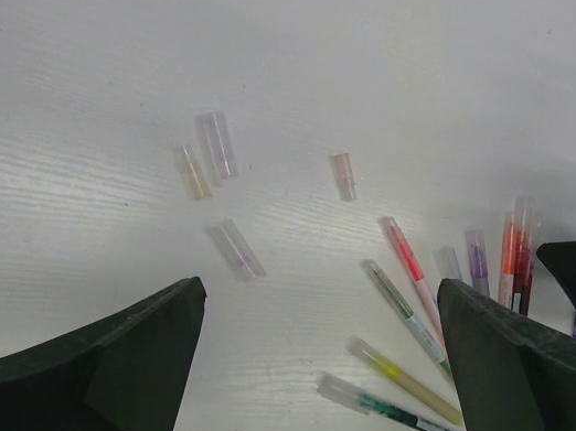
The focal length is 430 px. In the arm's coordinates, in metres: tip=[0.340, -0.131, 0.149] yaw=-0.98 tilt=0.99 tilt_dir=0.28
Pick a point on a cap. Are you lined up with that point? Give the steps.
Cap: at (232, 245)
Spot straight below the gripper: (237, 272)
Error right in the picture ≈ -0.004 m
Error up in the picture ≈ 0.017 m
Picture right, in the arm's axes = (cos(yaw), sin(yaw)) = (cos(-0.98), sin(-0.98)) = (0.557, -0.830)
Picture up, in the arm's axes = (-sin(yaw), cos(yaw)) = (0.830, 0.557)
Move = error right × picture right + error up × picture up = -0.004 × (0.557, -0.830) + 0.017 × (0.830, 0.557) = (0.012, 0.013) m
New position = tip + move = (0.340, -0.131) + (0.012, 0.013) = (0.352, -0.118) m
Length of the move = √(0.012² + 0.013²) = 0.018 m
Lined up (within 0.02 m)? 0.018 < 0.02, so yes
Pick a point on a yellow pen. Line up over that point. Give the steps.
Yellow pen: at (360, 348)
Spot straight below the gripper: (237, 272)
Error right in the picture ≈ 0.088 m
Error up in the picture ≈ -0.057 m
Picture right, in the arm's axes = (cos(yaw), sin(yaw)) = (cos(-0.98), sin(-0.98)) = (0.557, -0.830)
Picture up, in the arm's axes = (-sin(yaw), cos(yaw)) = (0.830, 0.557)
Move = error right × picture right + error up × picture up = 0.088 × (0.557, -0.830) + (-0.057) × (0.830, 0.557) = (0.002, -0.105) m
New position = tip + move = (0.340, -0.131) + (0.002, -0.105) = (0.342, -0.236) m
Length of the move = √(0.002² + (-0.105)²) = 0.105 m
Lined up before the move (within 0.02 m)? 0.105 ≥ 0.02, so no
